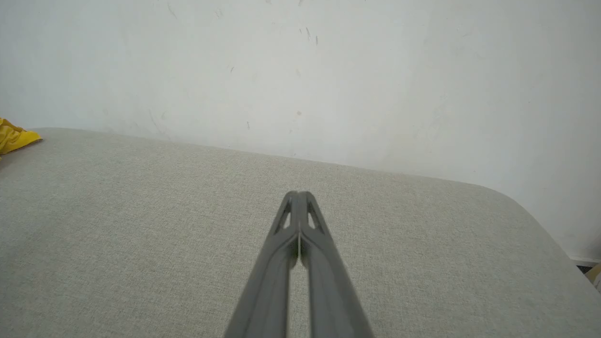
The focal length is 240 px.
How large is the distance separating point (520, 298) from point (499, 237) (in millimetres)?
99

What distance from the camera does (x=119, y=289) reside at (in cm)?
20.8

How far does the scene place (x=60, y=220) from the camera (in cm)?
27.1

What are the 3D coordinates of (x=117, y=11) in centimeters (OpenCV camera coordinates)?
(-39.5, -34.1, 51.3)

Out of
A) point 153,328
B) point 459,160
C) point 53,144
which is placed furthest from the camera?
point 459,160

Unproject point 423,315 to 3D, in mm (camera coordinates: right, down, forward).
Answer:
(116, 138, 209)

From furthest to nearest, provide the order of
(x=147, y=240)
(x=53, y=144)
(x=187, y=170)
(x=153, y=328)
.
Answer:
(x=53, y=144) → (x=187, y=170) → (x=147, y=240) → (x=153, y=328)

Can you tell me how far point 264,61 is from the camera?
51.5 cm

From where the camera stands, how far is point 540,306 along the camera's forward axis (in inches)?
8.83

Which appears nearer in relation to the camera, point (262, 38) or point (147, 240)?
point (147, 240)

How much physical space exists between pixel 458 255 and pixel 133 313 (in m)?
0.348

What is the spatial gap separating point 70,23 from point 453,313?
2.959 ft

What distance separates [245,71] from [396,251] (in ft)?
1.542

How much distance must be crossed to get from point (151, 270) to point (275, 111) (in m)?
0.427

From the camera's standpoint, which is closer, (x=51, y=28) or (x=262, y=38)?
(x=262, y=38)

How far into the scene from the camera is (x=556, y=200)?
0.547 meters

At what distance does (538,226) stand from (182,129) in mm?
779

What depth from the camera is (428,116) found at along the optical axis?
1.674ft

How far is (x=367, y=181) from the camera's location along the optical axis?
1.327 ft

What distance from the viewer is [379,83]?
0.495 metres

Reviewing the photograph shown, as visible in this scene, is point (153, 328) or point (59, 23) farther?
point (59, 23)

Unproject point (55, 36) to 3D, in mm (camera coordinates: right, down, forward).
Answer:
(-603, -327, 567)

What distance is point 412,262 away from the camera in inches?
10.24
